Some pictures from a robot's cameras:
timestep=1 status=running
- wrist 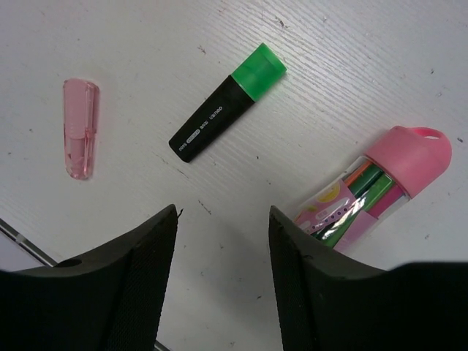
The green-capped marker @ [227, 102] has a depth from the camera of 210 mm.
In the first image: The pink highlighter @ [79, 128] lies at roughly 240 mm from the camera.
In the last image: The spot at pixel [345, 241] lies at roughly 186 mm from the camera.
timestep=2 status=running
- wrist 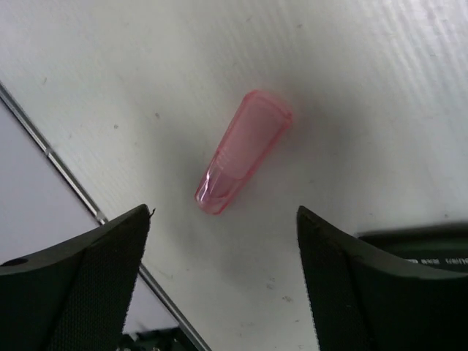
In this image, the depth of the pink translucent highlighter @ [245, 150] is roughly 155 mm.
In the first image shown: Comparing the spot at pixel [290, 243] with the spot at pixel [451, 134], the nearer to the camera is the spot at pixel [290, 243].
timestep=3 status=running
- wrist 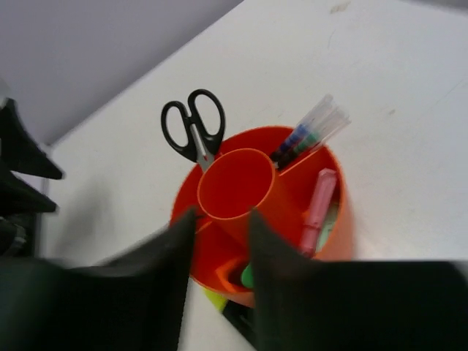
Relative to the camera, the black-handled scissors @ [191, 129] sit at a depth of 274 mm.
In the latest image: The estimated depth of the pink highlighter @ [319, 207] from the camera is 225 mm.
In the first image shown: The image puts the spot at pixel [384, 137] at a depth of 186 mm.
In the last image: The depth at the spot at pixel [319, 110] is 214 mm.
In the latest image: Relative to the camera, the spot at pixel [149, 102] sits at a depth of 596 mm.
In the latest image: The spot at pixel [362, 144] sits 323 mm from the camera.
